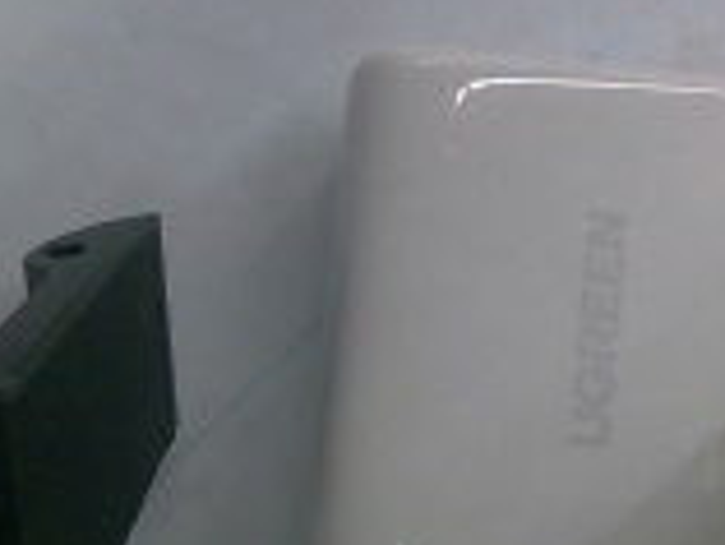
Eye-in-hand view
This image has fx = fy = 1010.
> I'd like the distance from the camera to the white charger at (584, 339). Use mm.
86 mm
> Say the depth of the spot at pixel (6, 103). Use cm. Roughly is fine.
12 cm
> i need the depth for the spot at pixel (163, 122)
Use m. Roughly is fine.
0.12 m
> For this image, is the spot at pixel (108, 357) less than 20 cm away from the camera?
yes
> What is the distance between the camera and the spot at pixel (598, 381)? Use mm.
85 mm
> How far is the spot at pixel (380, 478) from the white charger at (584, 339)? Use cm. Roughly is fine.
2 cm
